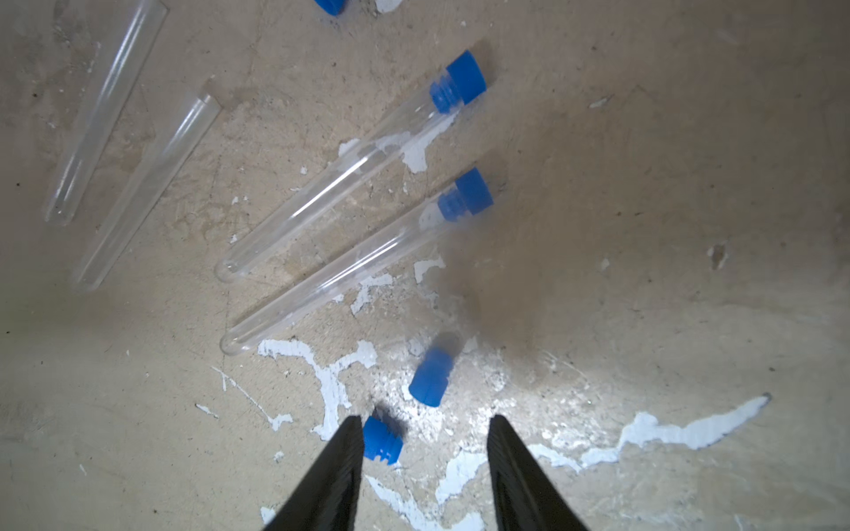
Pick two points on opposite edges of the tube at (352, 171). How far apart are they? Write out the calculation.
Actual span ≈ 16.7 cm
Opposite edges: (221, 280), (478, 68)
Span in the image = √((478 − 221)² + (280 − 68)²) = 333 px
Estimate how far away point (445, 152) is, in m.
0.134
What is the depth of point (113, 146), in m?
0.184
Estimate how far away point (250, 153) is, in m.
0.160
